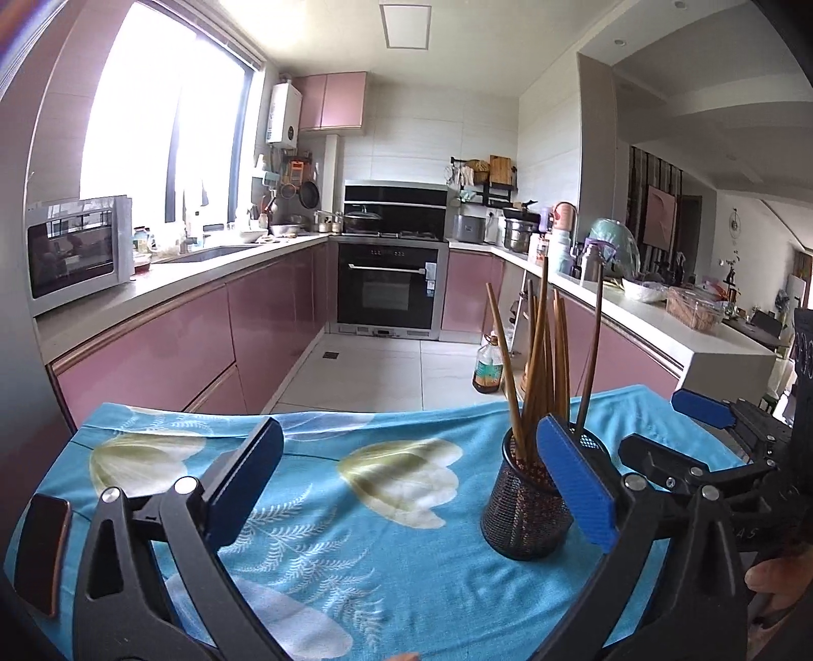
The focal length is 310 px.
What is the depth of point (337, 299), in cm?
241.8
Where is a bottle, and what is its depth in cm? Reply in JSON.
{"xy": [487, 377], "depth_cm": 179.2}
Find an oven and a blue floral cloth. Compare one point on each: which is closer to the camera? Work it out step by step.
Oven: pixel (391, 280), depth: about 236.7 cm
Blue floral cloth: pixel (360, 556), depth: about 20.1 cm
Depths: 20.1 < 236.7
Closer: blue floral cloth
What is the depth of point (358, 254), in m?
2.296
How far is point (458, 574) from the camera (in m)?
0.189
